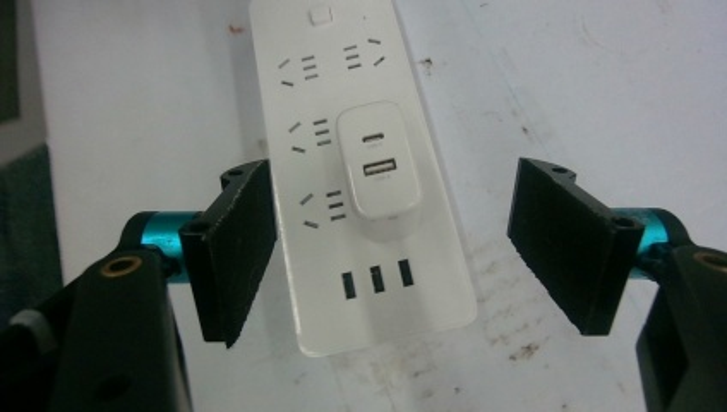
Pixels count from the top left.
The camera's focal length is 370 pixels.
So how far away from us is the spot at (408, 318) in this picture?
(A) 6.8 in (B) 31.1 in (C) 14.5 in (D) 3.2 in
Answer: A
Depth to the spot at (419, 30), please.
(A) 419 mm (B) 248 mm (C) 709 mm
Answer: B
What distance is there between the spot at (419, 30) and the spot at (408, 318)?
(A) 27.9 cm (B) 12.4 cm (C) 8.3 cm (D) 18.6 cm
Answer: D
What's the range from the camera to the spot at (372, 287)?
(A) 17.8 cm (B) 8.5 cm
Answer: A
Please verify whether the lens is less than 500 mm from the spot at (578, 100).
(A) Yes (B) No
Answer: A
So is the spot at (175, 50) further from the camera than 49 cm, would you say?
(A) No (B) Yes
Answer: A
